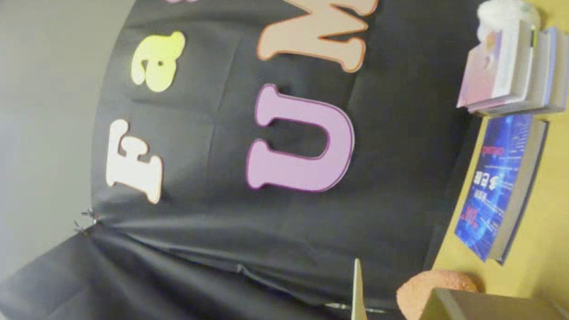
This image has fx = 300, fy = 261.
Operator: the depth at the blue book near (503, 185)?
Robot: 39.3 centimeters
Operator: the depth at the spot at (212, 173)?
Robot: 96.2 centimeters
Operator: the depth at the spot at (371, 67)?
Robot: 79.5 centimeters
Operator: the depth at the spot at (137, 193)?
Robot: 106.8 centimeters
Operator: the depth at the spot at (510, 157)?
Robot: 39.0 centimeters
